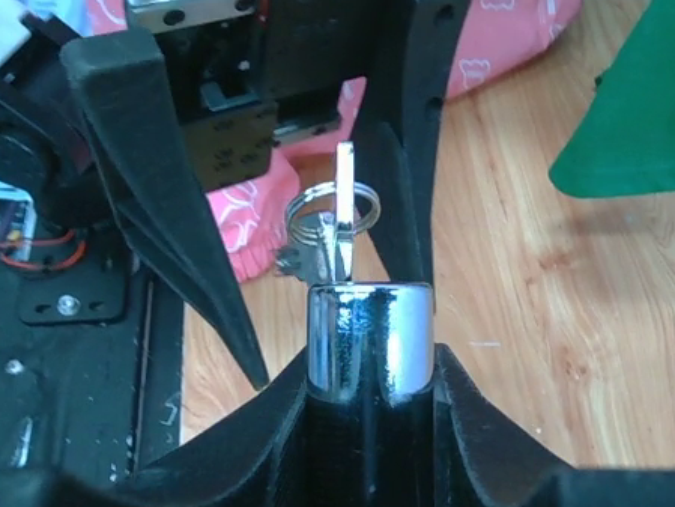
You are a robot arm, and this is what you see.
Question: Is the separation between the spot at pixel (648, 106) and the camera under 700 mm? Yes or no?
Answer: yes

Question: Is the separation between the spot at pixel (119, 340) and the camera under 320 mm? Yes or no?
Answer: no

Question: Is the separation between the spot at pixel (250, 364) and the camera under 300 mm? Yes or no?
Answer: yes

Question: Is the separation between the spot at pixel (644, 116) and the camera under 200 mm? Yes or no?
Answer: no

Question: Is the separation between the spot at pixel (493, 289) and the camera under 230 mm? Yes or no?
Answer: no

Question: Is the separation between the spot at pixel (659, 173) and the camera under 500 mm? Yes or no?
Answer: yes

